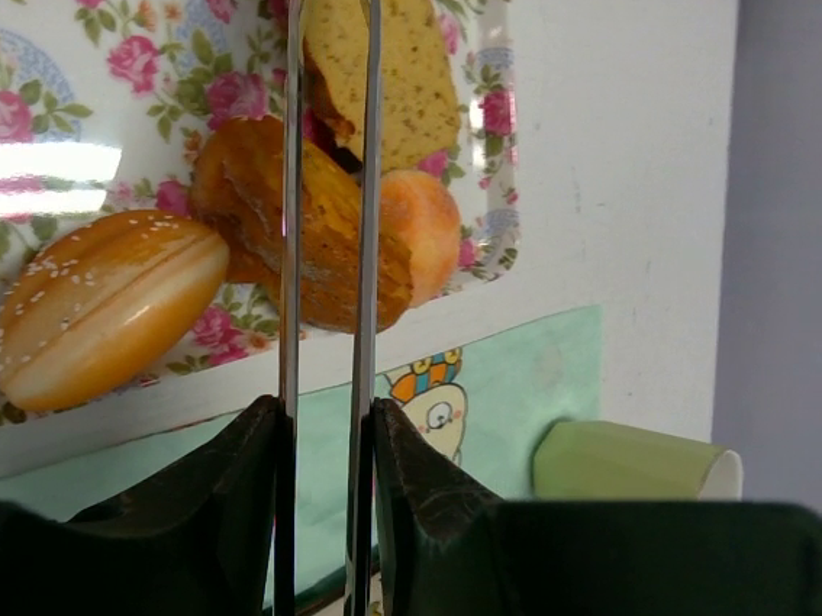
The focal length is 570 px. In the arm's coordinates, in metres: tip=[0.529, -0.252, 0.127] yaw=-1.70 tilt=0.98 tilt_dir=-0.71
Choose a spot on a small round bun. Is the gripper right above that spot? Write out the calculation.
Small round bun: at (115, 293)
Spot straight below the gripper: (180, 366)
Gap right in the picture: about -0.037 m
Gap up in the picture: about 0.029 m
Picture right, in the arm's axes = (cos(yaw), sin(yaw)) = (cos(-1.70), sin(-1.70)) = (-0.129, -0.992)
Picture up, in the arm's axes = (-sin(yaw), cos(yaw)) = (0.992, -0.129)
Move = gap right * picture right + gap up * picture up = -0.037 * (-0.129, -0.992) + 0.029 * (0.992, -0.129) = (0.034, 0.033) m
New position = tip + move = (0.529, -0.252) + (0.034, 0.033) = (0.563, -0.219) m
Length of the move = sqrt(0.034^2 + 0.033^2) = 0.047 m
Lined up (within 0.02 m)? 0.047 >= 0.02, so no
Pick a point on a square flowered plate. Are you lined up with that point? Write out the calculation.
Square flowered plate: at (54, 109)
Spot straight below the gripper: (180, 366)
Gap right in the picture: about -0.041 m
Gap up in the picture: about 0.090 m
Picture right, in the arm's axes = (cos(yaw), sin(yaw)) = (cos(-1.70), sin(-1.70)) = (-0.129, -0.992)
Picture up, in the arm's axes = (-sin(yaw), cos(yaw)) = (0.992, -0.129)
Move = gap right * picture right + gap up * picture up = -0.041 * (-0.129, -0.992) + 0.090 * (0.992, -0.129) = (0.095, 0.029) m
New position = tip + move = (0.529, -0.252) + (0.095, 0.029) = (0.624, -0.223) m
Length of the move = sqrt(0.095^2 + 0.029^2) = 0.099 m
Lined up (within 0.02 m)? 0.099 >= 0.02, so no
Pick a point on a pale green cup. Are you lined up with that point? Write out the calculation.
Pale green cup: at (587, 460)
Spot straight below the gripper: (180, 366)
Gap right in the picture: about 0.262 m
Gap up in the picture: about -0.084 m
Picture right, in the arm's axes = (cos(yaw), sin(yaw)) = (cos(-1.70), sin(-1.70)) = (-0.129, -0.992)
Picture up, in the arm's axes = (-sin(yaw), cos(yaw)) = (0.992, -0.129)
Move = gap right * picture right + gap up * picture up = 0.262 * (-0.129, -0.992) + (-0.084) * (0.992, -0.129) = (-0.117, -0.249) m
New position = tip + move = (0.529, -0.252) + (-0.117, -0.249) = (0.412, -0.501) m
Length of the move = sqrt((-0.117)^2 + (-0.249)^2) = 0.275 m
Lined up (within 0.02 m)? 0.275 >= 0.02, so no
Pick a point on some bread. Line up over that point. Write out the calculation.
Bread: at (421, 123)
Spot straight below the gripper: (180, 366)
Gap right in the picture: about 0.109 m
Gap up in the picture: about 0.105 m
Picture right, in the arm's axes = (cos(yaw), sin(yaw)) = (cos(-1.70), sin(-1.70)) = (-0.129, -0.992)
Picture up, in the arm's axes = (-sin(yaw), cos(yaw)) = (0.992, -0.129)
Move = gap right * picture right + gap up * picture up = 0.109 * (-0.129, -0.992) + 0.105 * (0.992, -0.129) = (0.090, -0.122) m
New position = tip + move = (0.529, -0.252) + (0.090, -0.122) = (0.619, -0.374) m
Length of the move = sqrt(0.090^2 + (-0.122)^2) = 0.152 m
Lined up to begin with (within 0.02 m)? 0.152 >= 0.02, so no
